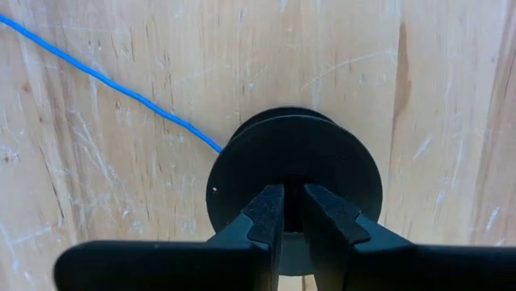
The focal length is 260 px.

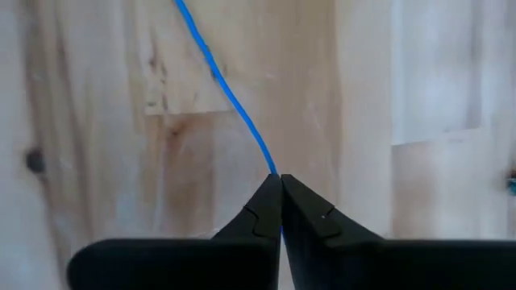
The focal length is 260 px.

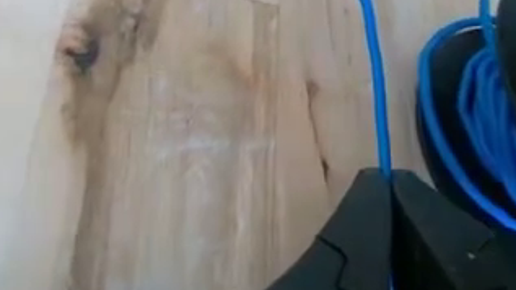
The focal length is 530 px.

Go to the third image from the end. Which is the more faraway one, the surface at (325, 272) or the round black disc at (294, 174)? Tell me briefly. The round black disc at (294, 174), by depth.
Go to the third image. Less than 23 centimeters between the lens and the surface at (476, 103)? yes
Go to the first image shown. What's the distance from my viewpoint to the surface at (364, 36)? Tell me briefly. 11.9 centimeters or so.
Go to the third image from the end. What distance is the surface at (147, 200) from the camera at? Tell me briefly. Its depth is about 14.2 centimeters.
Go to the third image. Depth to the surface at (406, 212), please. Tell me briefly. About 8.3 centimeters.
